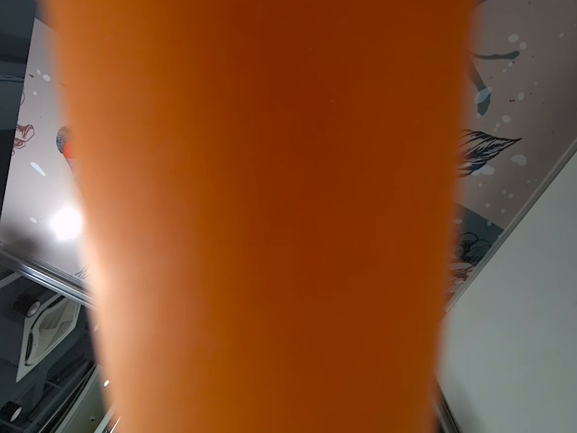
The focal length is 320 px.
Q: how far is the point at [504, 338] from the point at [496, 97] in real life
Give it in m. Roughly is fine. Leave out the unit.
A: 0.39
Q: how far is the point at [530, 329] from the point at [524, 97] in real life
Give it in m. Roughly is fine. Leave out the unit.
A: 0.38
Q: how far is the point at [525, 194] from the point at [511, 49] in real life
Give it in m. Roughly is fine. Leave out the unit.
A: 0.25
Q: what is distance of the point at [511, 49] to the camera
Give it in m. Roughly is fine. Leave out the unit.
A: 0.58
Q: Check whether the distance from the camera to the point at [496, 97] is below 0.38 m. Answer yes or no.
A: no
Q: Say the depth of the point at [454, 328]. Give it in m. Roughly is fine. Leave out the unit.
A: 0.59
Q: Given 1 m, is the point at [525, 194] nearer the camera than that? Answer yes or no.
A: yes
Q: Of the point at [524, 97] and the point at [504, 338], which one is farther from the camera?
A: point at [524, 97]
